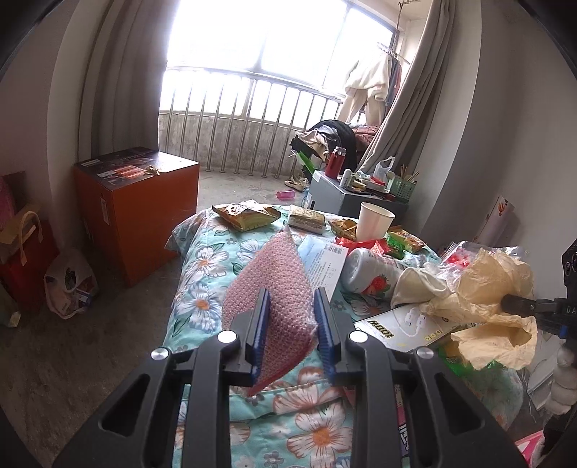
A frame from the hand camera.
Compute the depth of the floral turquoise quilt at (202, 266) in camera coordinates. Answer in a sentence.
The distance between the lens and the floral turquoise quilt at (202, 266) is 28.1 cm.
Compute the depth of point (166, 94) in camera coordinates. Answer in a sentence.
The distance between the lens and point (166, 94) is 145.3 cm.
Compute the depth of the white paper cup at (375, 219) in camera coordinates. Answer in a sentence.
The distance between the lens and the white paper cup at (375, 219) is 39.1 cm.
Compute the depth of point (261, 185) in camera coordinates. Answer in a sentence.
The distance between the lens and point (261, 185) is 201.8 cm.
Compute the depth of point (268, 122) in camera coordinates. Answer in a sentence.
The distance between the lens and point (268, 122) is 194.4 cm.
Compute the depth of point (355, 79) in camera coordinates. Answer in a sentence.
The distance between the lens and point (355, 79) is 160.6 cm.
